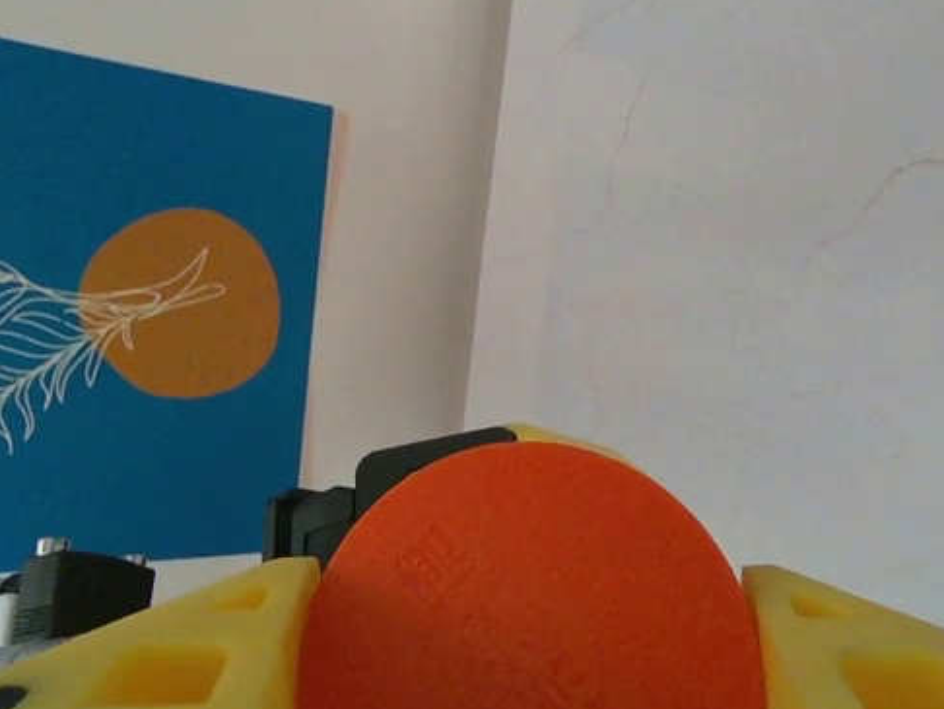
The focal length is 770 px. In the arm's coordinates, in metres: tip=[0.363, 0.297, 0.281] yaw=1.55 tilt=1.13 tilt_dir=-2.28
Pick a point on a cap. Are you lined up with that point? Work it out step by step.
Cap: at (537, 645)
Spot straight below the gripper: (533, 606)
Offset right in the picture ~ 0.015 m
Offset up in the picture ~ -0.001 m
Picture right, in the arm's axes = (cos(yaw), sin(yaw)) = (cos(1.55), sin(1.55)) = (0.021, 1.000)
Picture up, in the arm's axes = (-sin(yaw), cos(yaw)) = (-1.000, 0.021)
Move = offset right * picture right + offset up * picture up = 0.015 * (0.021, 1.000) + (-0.001) * (-1.000, 0.021) = (0.001, 0.015) m
New position = tip + move = (0.363, 0.297) + (0.001, 0.015) = (0.364, 0.312) m
Length of the move = sqrt(0.001**2 + 0.015**2) = 0.015 m
Lined up (within 0.02 m)? 0.015 < 0.02, so yes
